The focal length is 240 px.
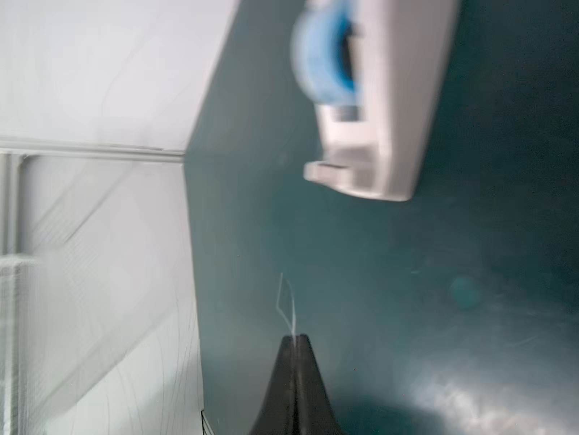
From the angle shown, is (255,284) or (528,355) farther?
(255,284)

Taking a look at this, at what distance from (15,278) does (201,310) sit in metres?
0.412

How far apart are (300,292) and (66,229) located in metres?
0.715

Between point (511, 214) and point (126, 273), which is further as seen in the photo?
point (126, 273)

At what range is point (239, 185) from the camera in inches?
14.69

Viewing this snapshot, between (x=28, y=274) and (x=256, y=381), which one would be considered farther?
(x=28, y=274)

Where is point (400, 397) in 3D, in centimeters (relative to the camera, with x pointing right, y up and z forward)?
(7.0, -10.6, 15.6)

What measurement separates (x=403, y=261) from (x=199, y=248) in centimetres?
59.4

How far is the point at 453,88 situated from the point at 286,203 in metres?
0.171

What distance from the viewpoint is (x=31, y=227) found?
61.2 cm

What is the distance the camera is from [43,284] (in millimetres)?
605

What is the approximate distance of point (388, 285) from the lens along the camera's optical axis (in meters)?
0.158

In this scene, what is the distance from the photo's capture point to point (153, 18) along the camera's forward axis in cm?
37.2

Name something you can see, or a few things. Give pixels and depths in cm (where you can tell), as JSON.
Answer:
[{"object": "thin clear tape strip", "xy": [286, 298]}, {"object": "white tape dispenser", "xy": [380, 113], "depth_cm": 11.6}]

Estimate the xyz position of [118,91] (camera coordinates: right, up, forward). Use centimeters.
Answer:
(-35.9, 24.8, 50.9)

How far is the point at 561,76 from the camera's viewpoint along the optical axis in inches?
3.42

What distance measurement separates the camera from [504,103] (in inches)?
3.99

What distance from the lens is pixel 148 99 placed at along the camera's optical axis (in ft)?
1.792
